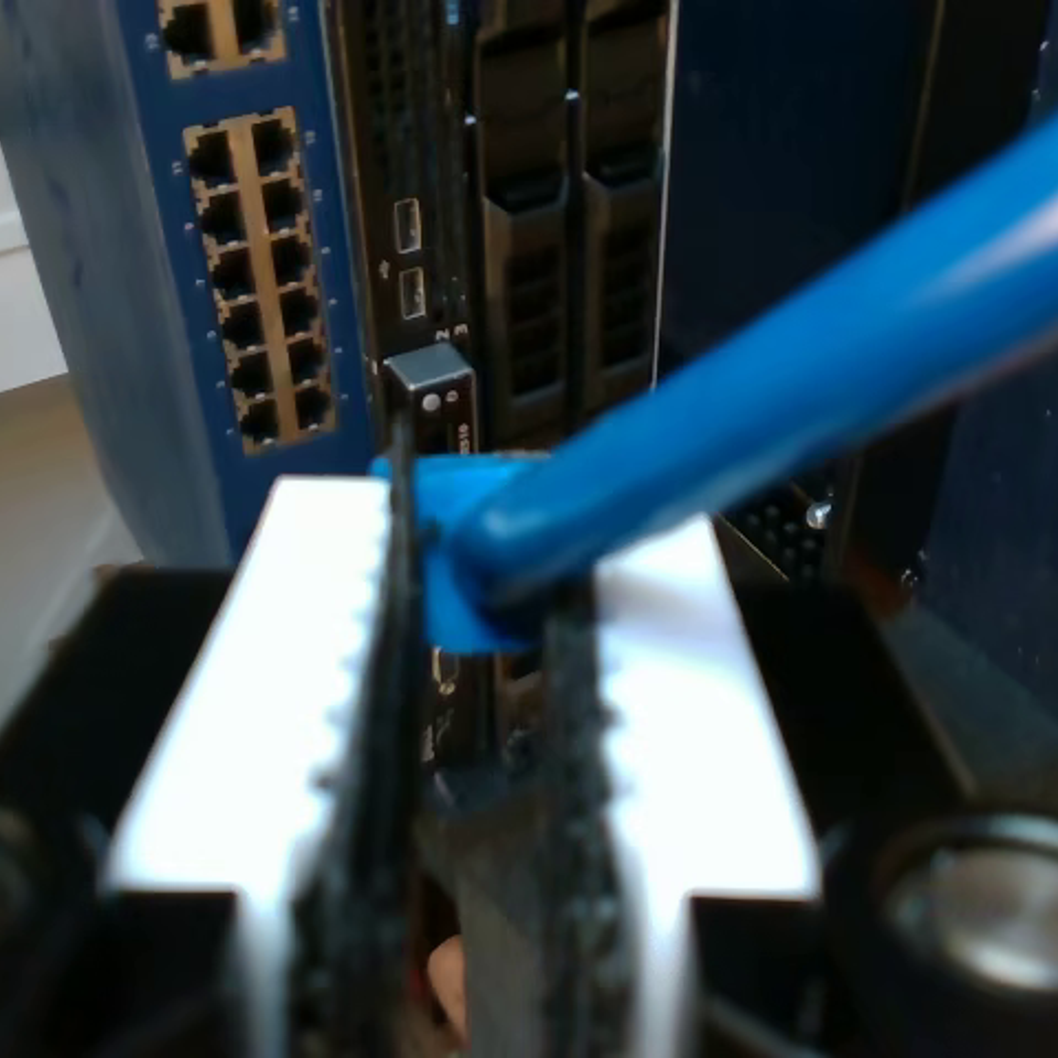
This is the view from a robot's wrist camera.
The switch ports at pixel column 254, row 265 less wide than 60 mm? Yes or no? yes
Before I go further, how long is the switch ports at pixel column 254, row 265? Tell me briefly. I'd put the switch ports at pixel column 254, row 265 at 87 mm.
So how far away from us is the switch ports at pixel column 254, row 265 in this picture? Tell me briefly. It's 338 mm away.
